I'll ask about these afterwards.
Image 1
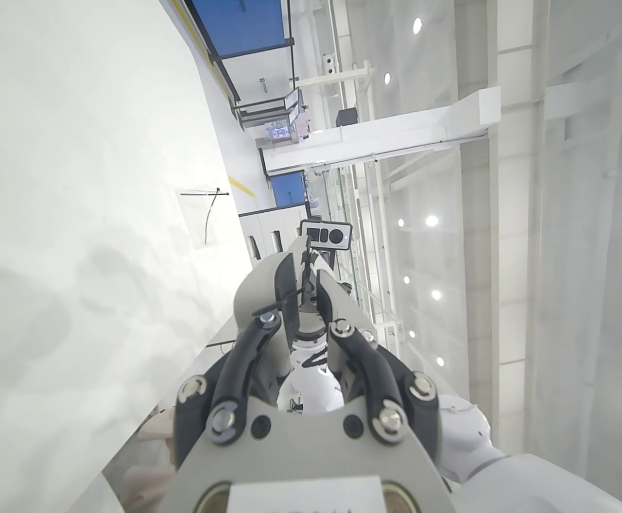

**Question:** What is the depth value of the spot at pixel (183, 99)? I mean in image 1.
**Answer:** 40.3 centimeters

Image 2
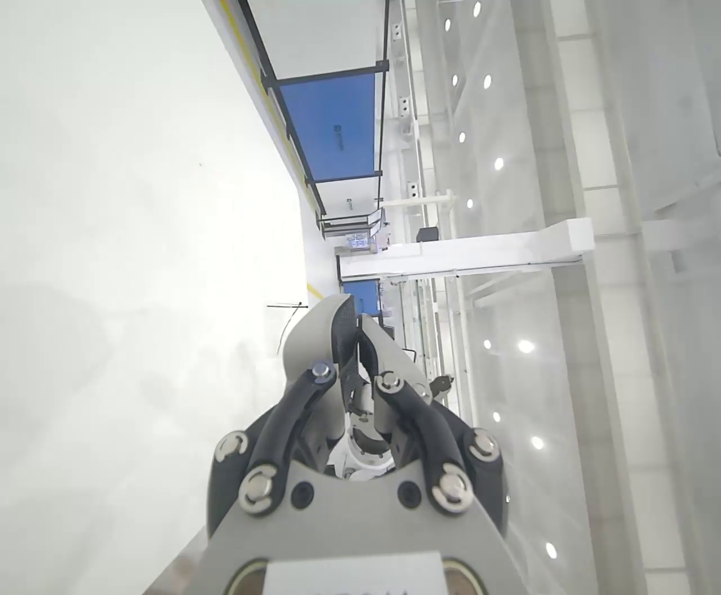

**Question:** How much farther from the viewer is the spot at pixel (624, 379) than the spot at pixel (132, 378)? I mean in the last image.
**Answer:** 223.3 centimeters

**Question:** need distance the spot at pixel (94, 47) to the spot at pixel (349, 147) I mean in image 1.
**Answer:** 394.5 centimeters

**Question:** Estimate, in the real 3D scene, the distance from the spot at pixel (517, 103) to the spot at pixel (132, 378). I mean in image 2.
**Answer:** 522.7 centimeters

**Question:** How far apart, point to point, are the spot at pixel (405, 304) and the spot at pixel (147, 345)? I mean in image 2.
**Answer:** 540.1 centimeters

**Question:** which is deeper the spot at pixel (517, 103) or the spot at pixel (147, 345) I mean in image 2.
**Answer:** The spot at pixel (517, 103)

